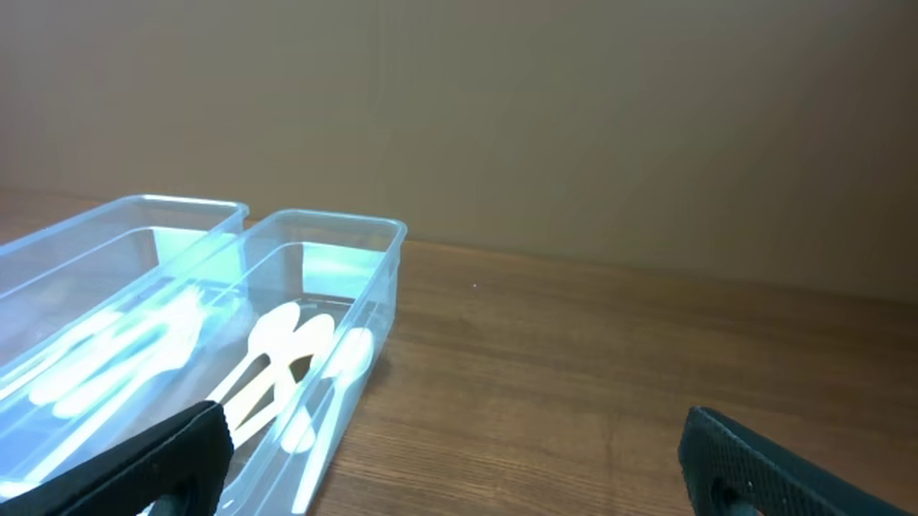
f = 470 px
Which way, and how far, should the hand shift sideways to be centered on the spoon at (x=276, y=324)?
a: right by 15.9 cm b: left by 15.9 cm
b
